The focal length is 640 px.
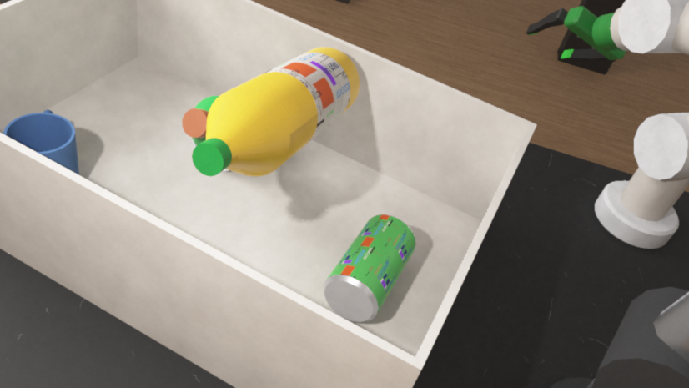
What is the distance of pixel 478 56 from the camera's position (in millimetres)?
2767

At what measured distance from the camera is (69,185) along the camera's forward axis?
1.853ft

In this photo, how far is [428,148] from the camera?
856 millimetres

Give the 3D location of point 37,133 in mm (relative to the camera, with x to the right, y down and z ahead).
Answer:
(-359, -70, 746)

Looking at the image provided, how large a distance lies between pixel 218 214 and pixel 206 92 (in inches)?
10.22

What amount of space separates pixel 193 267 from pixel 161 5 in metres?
0.520

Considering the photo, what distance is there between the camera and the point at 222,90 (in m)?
0.963

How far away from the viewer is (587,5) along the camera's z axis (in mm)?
2700

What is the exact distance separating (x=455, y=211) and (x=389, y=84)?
0.199 metres

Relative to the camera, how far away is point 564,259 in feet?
2.838

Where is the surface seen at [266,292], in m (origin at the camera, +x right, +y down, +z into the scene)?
(-0.064, 0.080, 0.522)

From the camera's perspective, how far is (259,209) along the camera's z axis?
81.3 centimetres

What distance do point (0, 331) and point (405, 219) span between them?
48.8 centimetres

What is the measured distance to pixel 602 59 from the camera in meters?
1.026

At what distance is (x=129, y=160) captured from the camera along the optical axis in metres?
0.830

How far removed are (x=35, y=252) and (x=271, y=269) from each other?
0.252m

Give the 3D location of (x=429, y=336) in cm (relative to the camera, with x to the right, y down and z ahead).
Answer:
(6.8, 11.4, 51.4)

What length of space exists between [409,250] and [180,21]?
478mm

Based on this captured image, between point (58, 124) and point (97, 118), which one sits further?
point (97, 118)
